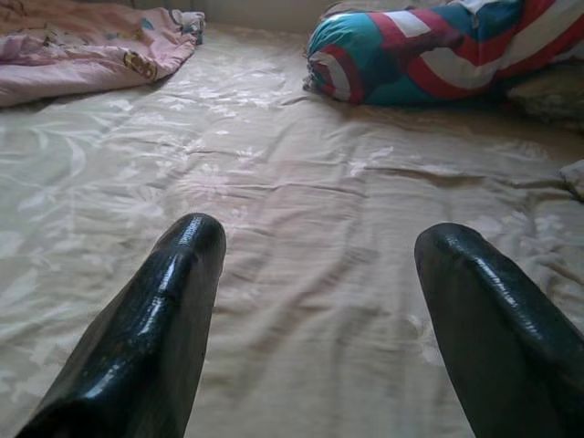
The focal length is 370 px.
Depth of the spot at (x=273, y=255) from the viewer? The depth is 44.6 cm.
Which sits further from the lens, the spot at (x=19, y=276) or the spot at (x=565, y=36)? Probably the spot at (x=565, y=36).
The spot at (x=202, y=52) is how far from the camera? That's 100.1 cm.
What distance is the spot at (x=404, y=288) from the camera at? Roughly 42.6 cm from the viewpoint.
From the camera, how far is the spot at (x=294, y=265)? Its depth is about 43.6 cm.
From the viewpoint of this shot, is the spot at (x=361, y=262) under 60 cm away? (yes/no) Yes.
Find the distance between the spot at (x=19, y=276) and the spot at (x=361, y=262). Close to 37.3 cm.
